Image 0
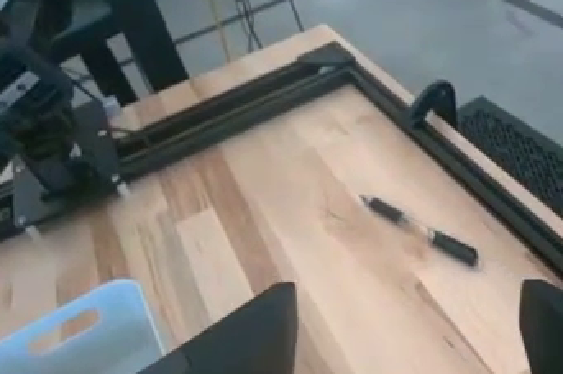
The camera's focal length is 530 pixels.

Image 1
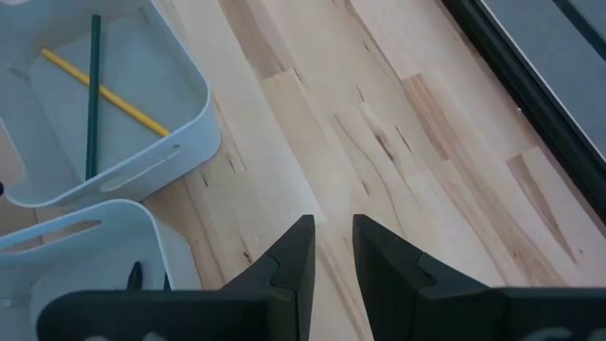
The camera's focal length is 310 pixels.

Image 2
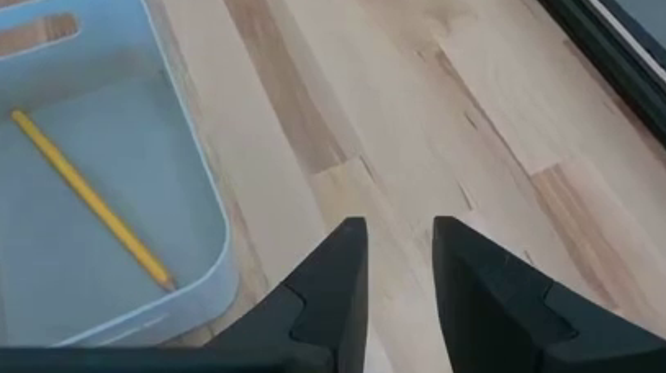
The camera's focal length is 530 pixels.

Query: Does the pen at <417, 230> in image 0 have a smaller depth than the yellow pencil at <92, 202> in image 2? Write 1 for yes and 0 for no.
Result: 0
